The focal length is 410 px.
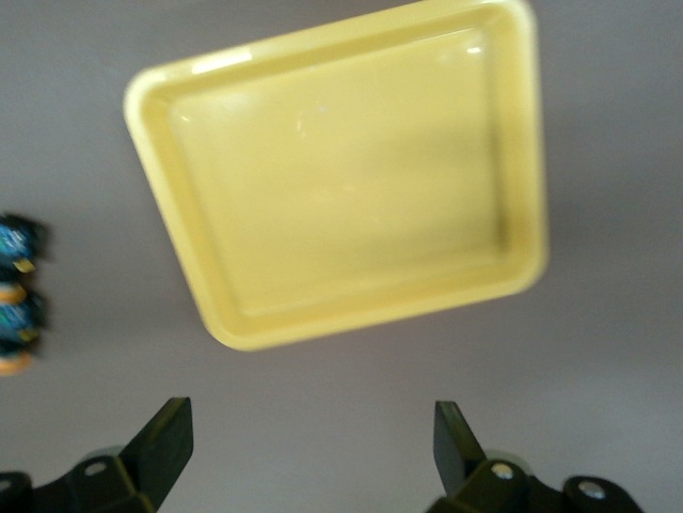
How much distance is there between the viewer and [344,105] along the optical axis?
1.189ft

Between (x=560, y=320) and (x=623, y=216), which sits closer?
(x=623, y=216)

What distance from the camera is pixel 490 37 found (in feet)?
1.131

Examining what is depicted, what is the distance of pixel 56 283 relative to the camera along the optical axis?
41.1 cm

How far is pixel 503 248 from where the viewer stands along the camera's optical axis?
41.5 centimetres

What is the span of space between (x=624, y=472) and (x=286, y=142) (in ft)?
1.904

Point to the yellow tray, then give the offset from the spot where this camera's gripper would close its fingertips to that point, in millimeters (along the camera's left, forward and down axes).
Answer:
(352, 182), offset (-19, 223, -131)

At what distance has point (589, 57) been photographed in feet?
1.159

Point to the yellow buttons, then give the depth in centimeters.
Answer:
[15,311], 39.1 centimeters

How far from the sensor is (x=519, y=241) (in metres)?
0.402

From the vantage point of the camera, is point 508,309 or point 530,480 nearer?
point 530,480

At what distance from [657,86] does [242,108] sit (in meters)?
0.367

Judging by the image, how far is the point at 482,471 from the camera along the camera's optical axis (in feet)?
0.344

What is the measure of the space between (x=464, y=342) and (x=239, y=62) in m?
0.351

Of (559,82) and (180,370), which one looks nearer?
(559,82)

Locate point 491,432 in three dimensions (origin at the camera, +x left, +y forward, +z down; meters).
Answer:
(-0.178, 0.495, 0.210)

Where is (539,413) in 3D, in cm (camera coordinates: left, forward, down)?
(-23.2, 48.7, 18.4)

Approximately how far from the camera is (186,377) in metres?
0.455

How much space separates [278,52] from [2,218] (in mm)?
294
